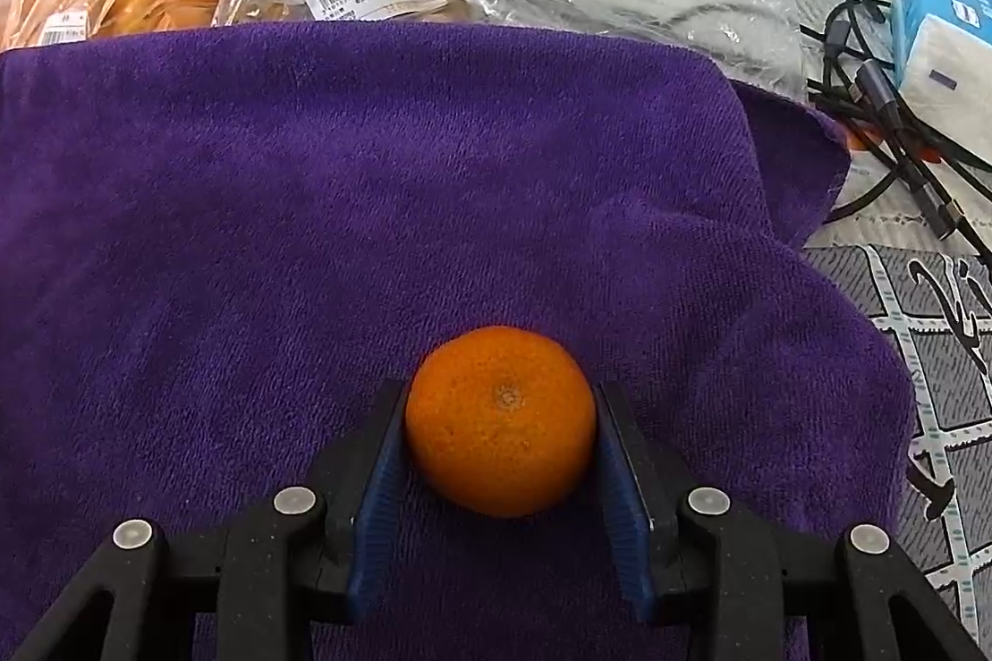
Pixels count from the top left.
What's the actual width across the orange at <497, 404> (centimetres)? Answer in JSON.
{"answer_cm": 3.7}
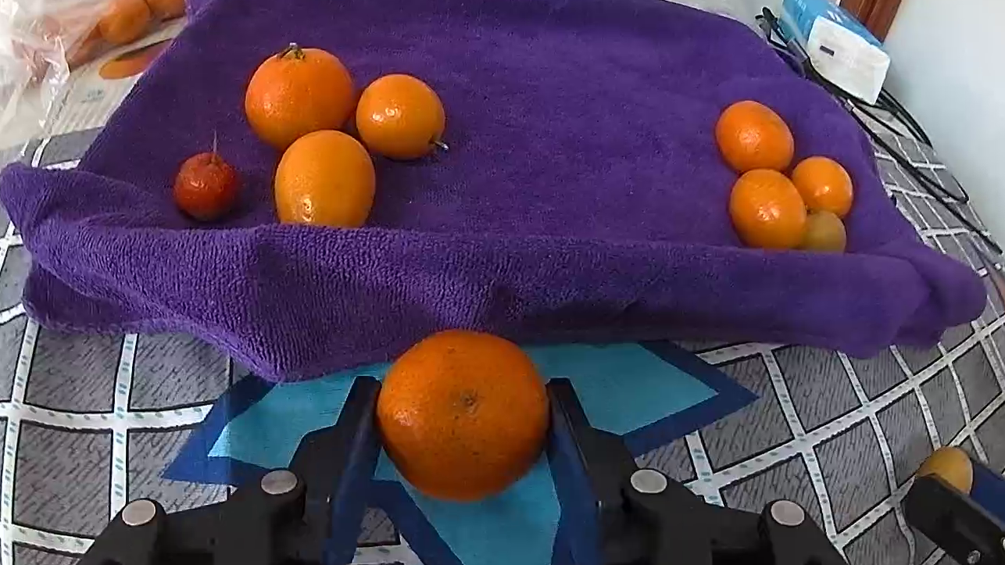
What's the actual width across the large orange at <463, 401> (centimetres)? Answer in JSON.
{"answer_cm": 3.8}
